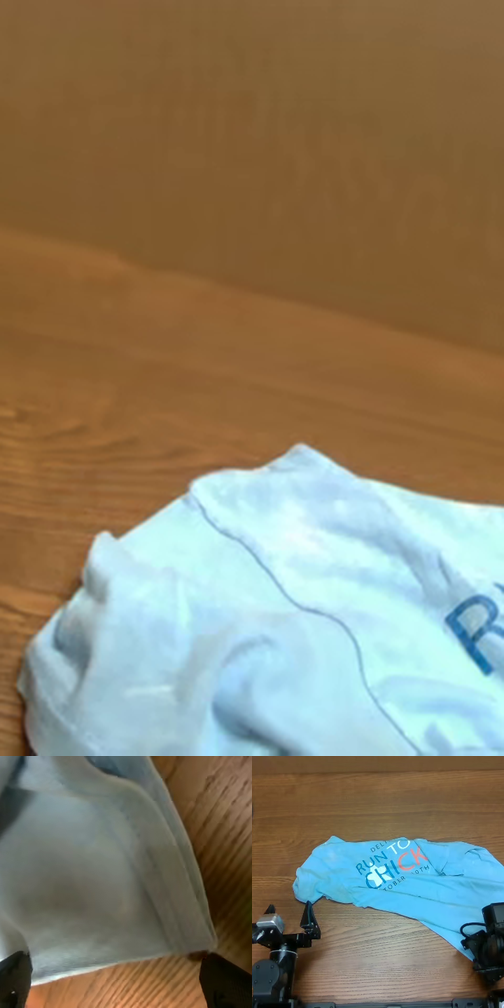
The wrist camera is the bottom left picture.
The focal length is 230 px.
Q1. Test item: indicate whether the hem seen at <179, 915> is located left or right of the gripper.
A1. Right, no doubt.

